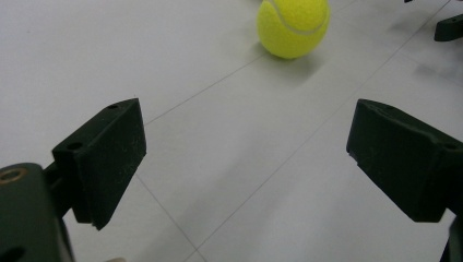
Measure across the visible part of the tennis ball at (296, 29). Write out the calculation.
True size ≈ 6.1 cm
Endpoints: (258, 29), (327, 29)
Apparent size = 327 - 258 = 69 px
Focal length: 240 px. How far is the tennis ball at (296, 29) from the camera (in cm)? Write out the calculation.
Distance = focal length · true size / apparent size = 240 · 6.1 / 69 = 21.2 cm
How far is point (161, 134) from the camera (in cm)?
17.7
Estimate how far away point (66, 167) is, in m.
0.062
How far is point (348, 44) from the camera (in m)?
0.275
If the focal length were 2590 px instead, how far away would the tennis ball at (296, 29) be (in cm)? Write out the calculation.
Distance = focal length · true size / apparent size = 2590 · 6.1 / 69 = 229.0 cm
